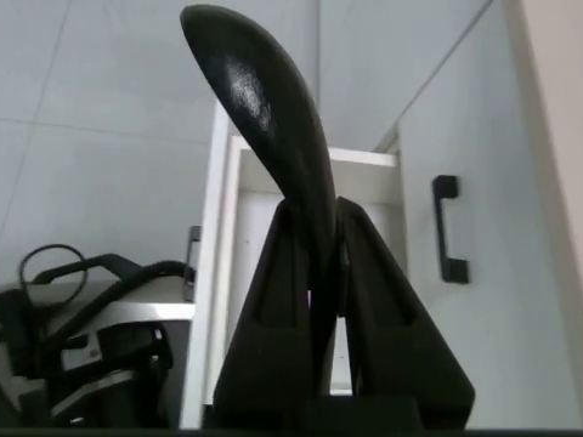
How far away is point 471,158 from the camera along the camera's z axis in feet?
1.169

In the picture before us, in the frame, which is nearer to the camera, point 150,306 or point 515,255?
point 515,255

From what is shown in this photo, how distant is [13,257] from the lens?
93.4 centimetres

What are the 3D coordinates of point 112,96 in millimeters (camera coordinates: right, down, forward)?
(-499, -340, 1085)

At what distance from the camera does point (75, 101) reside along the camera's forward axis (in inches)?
42.28

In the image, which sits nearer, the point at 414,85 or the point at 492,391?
the point at 492,391

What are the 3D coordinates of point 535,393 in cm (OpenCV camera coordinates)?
(16.6, 12.0, 26.1)

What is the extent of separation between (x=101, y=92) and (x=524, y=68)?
3.604 ft

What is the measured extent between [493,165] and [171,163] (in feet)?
2.837

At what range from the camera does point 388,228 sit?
0.645 meters

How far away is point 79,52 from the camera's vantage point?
112.3cm

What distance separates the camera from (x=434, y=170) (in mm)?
422

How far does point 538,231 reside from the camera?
26.8cm

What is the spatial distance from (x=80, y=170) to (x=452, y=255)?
0.963 metres

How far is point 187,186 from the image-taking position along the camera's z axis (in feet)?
3.334

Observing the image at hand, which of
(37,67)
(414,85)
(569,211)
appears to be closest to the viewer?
(569,211)

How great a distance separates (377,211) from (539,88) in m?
0.409

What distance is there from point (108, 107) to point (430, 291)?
3.298 feet

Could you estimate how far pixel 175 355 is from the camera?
710 mm

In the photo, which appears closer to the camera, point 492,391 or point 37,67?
point 492,391

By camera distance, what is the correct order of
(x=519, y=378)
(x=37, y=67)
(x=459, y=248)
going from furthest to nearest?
(x=37, y=67) > (x=459, y=248) > (x=519, y=378)

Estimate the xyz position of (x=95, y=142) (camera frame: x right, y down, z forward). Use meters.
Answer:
(-0.523, -0.202, 1.039)

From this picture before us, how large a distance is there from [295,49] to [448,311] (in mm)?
976
